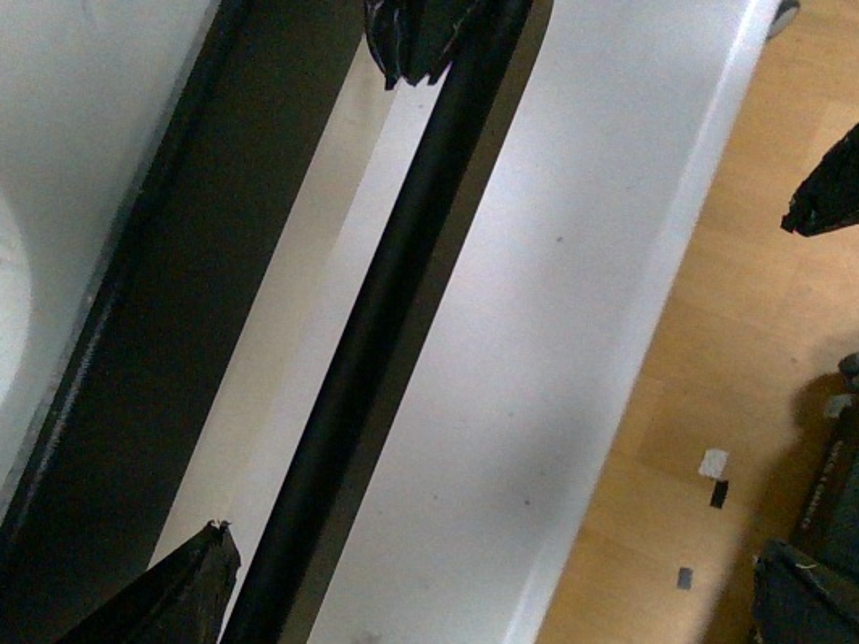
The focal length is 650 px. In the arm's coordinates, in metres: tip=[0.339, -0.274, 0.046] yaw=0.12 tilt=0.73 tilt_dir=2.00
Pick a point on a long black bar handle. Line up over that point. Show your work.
Long black bar handle: at (343, 404)
Spot straight below the gripper: (545, 519)
Error right in the image ≈ -0.016 m
Error up in the image ≈ 0.017 m
Image right, in the arm's axes = (cos(yaw), sin(yaw)) = (cos(0.12), sin(0.12)) = (0.993, 0.120)
Image up, in the arm's axes = (-sin(yaw), cos(yaw)) = (-0.120, 0.993)
Move = error right × image right + error up × image up = -0.016 × (0.993, 0.120) + 0.017 × (-0.120, 0.993) = (-0.018, 0.015) m
Goal = tip + move = (0.339, -0.274) + (-0.018, 0.015) = (0.321, -0.259) m
Distance to move = √((-0.018)² + 0.015²) = 0.023 m
Lined up to begin with (within 0.02 m)? 0.023 ≥ 0.02, so no
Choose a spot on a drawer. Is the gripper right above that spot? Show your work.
Drawer: at (538, 404)
Spot straight below the gripper: (545, 519)
Error right in the image ≈ -0.003 m
Error up in the image ≈ 0.043 m
Image right, in the arm's axes = (cos(yaw), sin(yaw)) = (cos(0.12), sin(0.12)) = (0.993, 0.120)
Image up, in the arm's axes = (-sin(yaw), cos(yaw)) = (-0.120, 0.993)
Move = error right × image right + error up × image up = -0.003 × (0.993, 0.120) + 0.043 × (-0.120, 0.993) = (-0.008, 0.042) m
Goal = tip + move = (0.339, -0.274) + (-0.008, 0.042) = (0.331, -0.232) m
Distance to move = √((-0.008)² + 0.042²) = 0.043 m
Lined up (within 0.02 m)? 0.043 ≥ 0.02, so no
